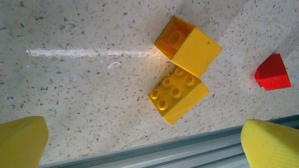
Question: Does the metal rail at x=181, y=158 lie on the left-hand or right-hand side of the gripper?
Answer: Right.

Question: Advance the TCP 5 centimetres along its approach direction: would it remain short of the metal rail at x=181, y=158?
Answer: Yes.

